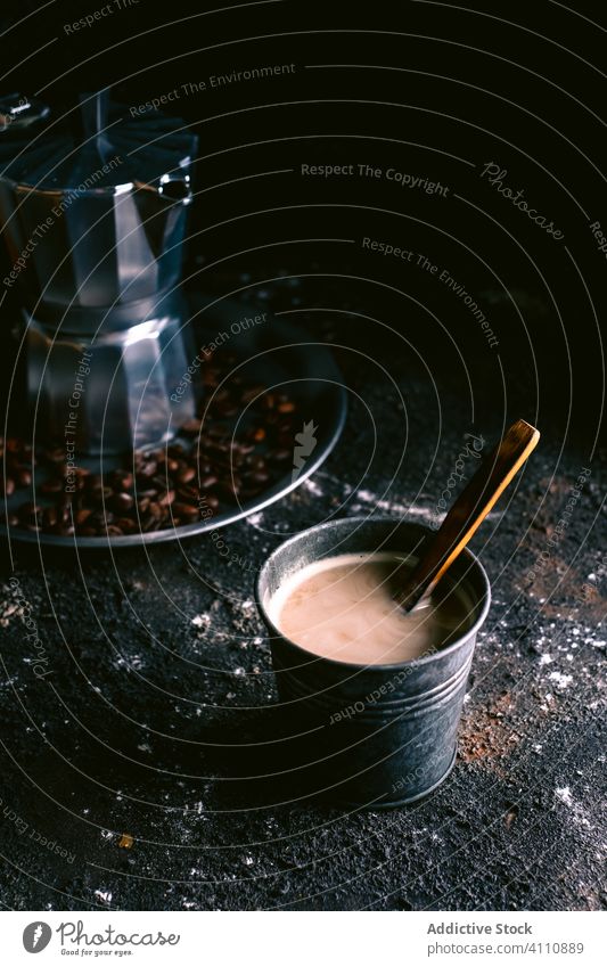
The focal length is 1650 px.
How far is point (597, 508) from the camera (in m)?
0.76
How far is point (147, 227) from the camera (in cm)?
72.8
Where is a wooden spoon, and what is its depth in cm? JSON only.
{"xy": [468, 513], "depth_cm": 57.9}
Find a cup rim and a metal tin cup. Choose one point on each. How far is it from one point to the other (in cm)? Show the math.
Cup rim: pixel (390, 664), depth: about 54.3 cm
Metal tin cup: pixel (372, 702), depth: about 55.4 cm
Difference in the image plane: about 1.5 cm
Depth difference = 55.4 - 54.3 = 1.1 cm
Total distance = sqrt(difference in the image plane^2 + depth difference^2) = sqrt(1.5^2 + 1.1^2) = 1.9 cm
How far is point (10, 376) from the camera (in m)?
0.84
